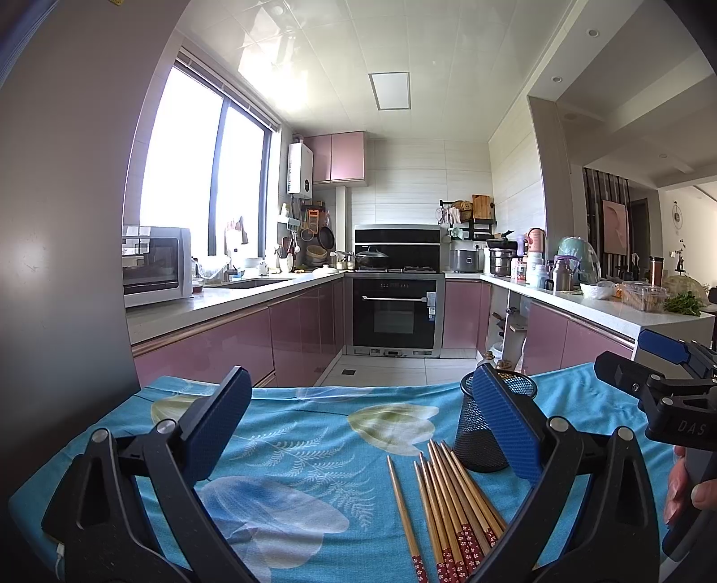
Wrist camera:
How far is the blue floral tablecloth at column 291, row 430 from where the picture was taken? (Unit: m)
Approximately 0.330 m.

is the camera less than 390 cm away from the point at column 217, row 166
yes

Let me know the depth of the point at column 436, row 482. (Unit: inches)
The depth is 9.1 in.

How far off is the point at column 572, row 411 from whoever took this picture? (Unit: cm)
Estimated at 31.0 cm.

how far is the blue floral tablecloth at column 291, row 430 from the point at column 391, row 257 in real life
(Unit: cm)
Straight line: 257.4 cm.

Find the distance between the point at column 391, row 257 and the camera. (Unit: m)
Looks like 2.818 m.

